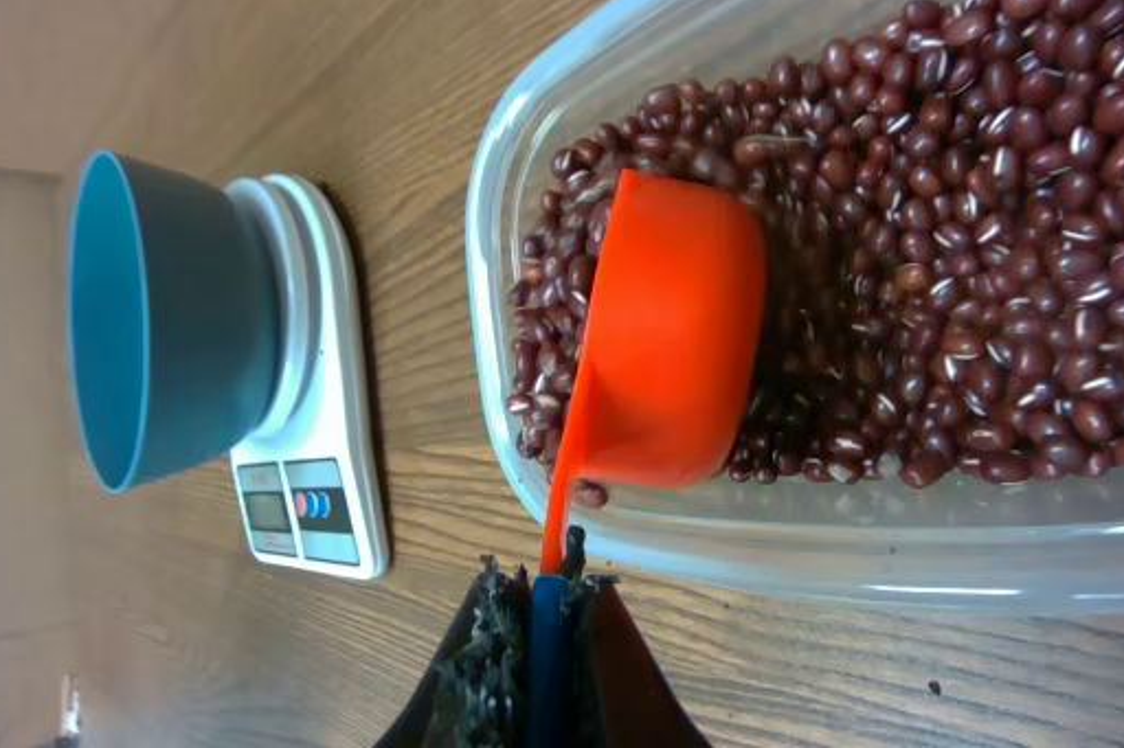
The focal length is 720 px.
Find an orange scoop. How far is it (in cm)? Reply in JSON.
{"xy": [681, 275], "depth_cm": 11.9}
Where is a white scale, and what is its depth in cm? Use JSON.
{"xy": [304, 461], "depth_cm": 37.5}
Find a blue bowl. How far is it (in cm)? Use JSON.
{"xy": [172, 286], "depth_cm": 29.6}
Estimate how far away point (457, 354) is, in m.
0.311
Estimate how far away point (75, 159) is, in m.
0.871
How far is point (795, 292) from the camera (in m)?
0.150
